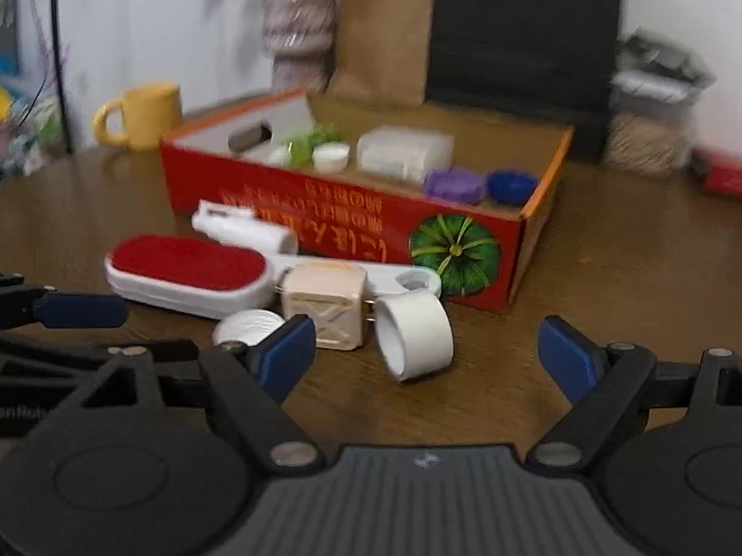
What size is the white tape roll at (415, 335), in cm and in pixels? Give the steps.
True size ≈ 4.2 cm
Edge pixels: (404, 293), (424, 374)
Size in the image = √((424 − 404)² + (374 − 293)²) = 83 px
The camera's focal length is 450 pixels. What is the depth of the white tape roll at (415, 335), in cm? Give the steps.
Depth = focal length × true size / size in the image = 450 × 4.2 / 83 = 22.8 cm
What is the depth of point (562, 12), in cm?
49.4
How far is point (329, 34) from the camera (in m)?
0.719
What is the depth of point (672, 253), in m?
0.358
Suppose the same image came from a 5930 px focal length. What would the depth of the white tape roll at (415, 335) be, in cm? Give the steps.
Depth = focal length × true size / size in the image = 5930 × 4.2 / 83 = 300.1 cm
